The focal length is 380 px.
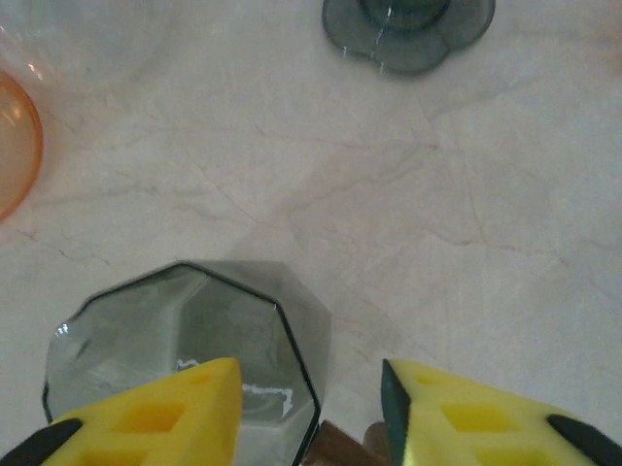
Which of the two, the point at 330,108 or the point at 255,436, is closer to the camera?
the point at 255,436

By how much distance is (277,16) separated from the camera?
22.3 centimetres

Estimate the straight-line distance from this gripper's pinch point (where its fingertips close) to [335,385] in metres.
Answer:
0.12

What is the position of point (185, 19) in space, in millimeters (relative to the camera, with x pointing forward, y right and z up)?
(228, -73, 129)

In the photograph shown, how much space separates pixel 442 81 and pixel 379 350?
0.15 m

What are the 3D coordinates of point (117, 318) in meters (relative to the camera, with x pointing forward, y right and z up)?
(0.112, -0.056, -0.025)

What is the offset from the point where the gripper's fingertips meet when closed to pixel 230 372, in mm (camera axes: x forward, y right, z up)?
(-10, -18, 5)

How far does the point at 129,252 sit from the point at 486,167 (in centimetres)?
20.3

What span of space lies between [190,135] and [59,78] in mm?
92

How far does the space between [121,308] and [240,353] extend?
3.8 cm

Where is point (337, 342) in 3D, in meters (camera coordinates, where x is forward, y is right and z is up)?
(0.202, 0.017, -0.057)

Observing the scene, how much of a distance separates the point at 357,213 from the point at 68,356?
0.14 m

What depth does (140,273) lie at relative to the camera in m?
0.21

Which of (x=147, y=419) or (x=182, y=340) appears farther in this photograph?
(x=182, y=340)

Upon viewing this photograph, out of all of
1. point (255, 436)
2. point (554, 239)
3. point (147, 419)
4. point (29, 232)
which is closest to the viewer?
point (147, 419)

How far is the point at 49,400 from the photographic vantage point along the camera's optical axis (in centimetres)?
11.3

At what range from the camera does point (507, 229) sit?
0.20 m

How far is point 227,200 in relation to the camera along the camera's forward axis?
215 millimetres

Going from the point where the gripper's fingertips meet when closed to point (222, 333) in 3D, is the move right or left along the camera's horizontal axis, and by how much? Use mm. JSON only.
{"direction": "left", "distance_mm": 26}

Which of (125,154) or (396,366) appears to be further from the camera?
(125,154)

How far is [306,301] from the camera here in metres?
0.21

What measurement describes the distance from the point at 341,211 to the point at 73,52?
19.1cm

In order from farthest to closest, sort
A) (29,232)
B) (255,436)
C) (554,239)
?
(29,232), (554,239), (255,436)

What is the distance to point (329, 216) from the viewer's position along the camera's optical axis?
209 mm

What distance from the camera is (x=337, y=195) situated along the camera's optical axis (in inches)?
8.27

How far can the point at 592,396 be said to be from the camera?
0.19 m

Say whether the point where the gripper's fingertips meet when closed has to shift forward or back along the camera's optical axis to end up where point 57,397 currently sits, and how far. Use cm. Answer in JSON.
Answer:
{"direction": "forward", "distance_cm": 2.0}
